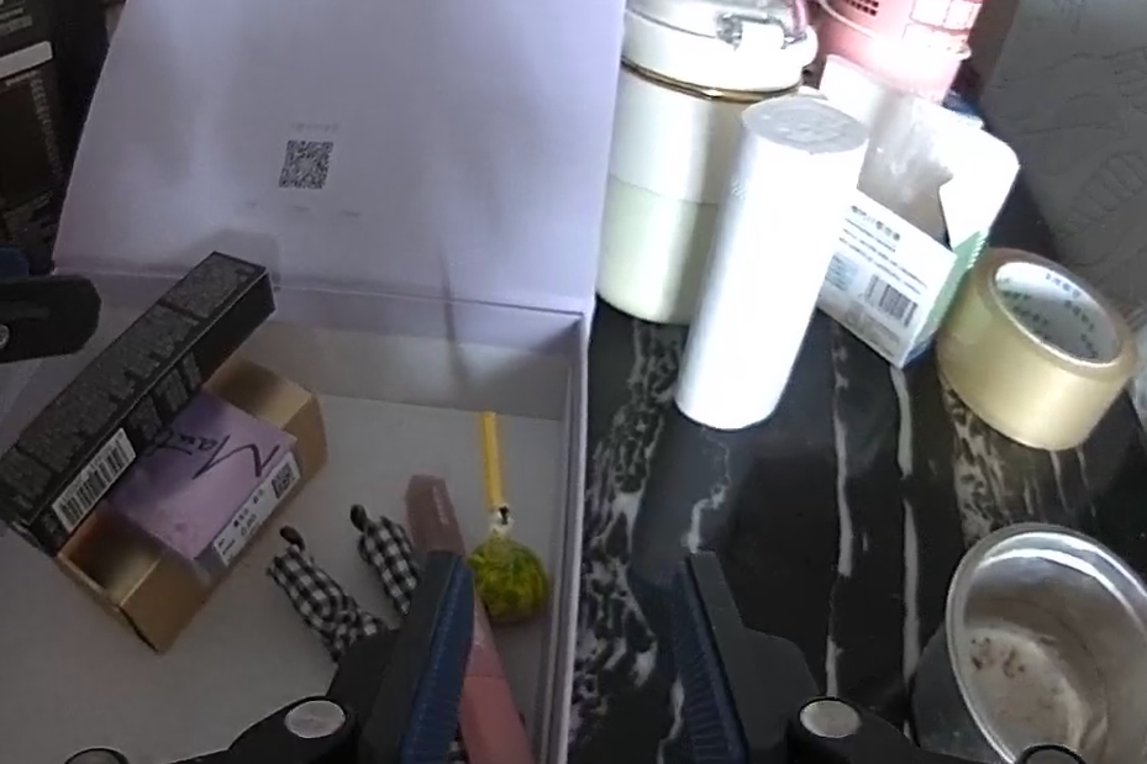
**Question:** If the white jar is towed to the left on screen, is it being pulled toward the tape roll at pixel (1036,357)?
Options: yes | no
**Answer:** no

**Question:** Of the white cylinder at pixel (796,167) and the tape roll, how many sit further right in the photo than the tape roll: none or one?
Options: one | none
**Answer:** none

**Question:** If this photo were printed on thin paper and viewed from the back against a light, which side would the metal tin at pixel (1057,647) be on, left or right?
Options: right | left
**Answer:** left

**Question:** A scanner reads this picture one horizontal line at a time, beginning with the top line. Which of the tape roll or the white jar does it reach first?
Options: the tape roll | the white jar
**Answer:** the white jar

